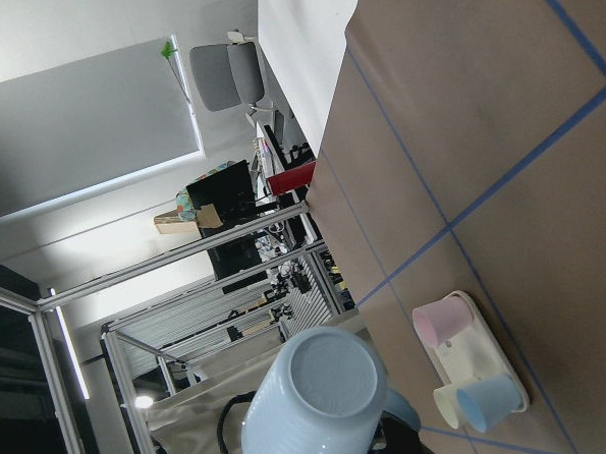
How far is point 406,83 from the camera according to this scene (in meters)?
0.744

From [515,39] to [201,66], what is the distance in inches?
109.17

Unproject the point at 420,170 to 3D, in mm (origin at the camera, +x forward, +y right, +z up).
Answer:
(810, 203, 98)

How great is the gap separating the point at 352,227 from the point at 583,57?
0.854m

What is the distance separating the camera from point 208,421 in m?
1.936

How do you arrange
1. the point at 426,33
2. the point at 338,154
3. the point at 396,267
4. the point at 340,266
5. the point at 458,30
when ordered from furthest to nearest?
the point at 340,266 > the point at 338,154 > the point at 396,267 > the point at 426,33 > the point at 458,30

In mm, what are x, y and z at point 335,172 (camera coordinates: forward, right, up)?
(1231, 85, 143)

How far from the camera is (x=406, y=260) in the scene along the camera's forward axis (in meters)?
1.009

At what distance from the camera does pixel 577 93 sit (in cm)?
45.8

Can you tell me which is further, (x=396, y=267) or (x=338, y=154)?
(x=338, y=154)

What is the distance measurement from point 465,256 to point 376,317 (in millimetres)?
636

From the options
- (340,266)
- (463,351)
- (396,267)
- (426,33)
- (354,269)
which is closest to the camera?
(426,33)

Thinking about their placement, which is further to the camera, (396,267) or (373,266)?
(373,266)

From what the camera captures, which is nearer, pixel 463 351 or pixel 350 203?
pixel 463 351

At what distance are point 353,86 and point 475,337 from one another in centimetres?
53.0

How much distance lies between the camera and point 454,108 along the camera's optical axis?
65.2 cm

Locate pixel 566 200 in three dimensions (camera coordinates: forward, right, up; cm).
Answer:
(52.2, 29.6, 3.0)

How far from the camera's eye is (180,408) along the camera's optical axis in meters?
1.925

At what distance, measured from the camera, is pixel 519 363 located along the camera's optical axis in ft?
2.444

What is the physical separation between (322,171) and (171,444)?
130.9cm

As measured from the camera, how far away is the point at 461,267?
2.624ft

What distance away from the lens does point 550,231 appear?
1.855ft

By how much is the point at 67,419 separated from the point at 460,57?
1.379m
